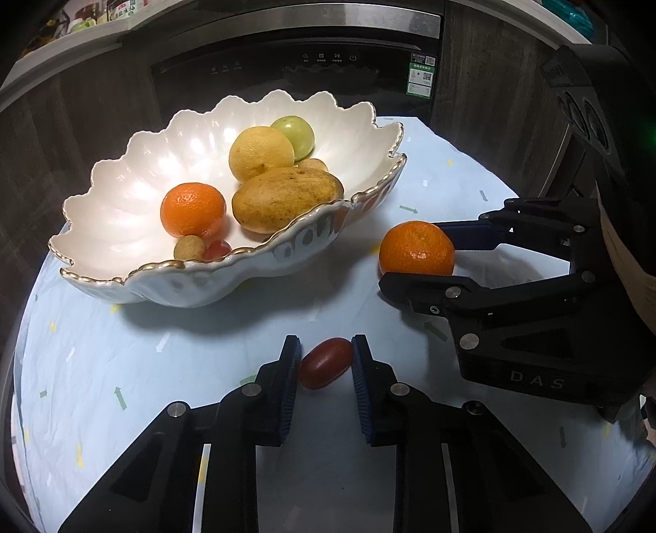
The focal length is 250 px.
The distance of the mandarin near (193, 210) from the red cherry tomato near (325, 364) is about 11.8cm.
The distance of the white scalloped bowl near (123, 230) from the pale blue cloth near (123, 369) is about 12.2cm.
The distance of the mango near (287, 199) from the green fruit near (296, 135) is about 10.3cm.
The maximum extent of the red cherry tomato is roughly 3.1cm.
The camera is separated from the yellow citrus by 16.3cm.
Of the pair the pale blue cloth and the green fruit, the one farther out is the green fruit.
